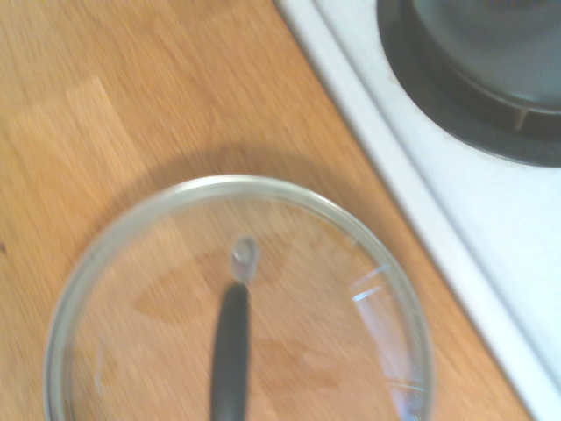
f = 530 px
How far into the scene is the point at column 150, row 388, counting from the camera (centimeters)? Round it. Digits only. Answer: 24
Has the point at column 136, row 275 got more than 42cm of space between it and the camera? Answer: no
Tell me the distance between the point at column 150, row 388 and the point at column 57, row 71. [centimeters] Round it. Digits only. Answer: 16
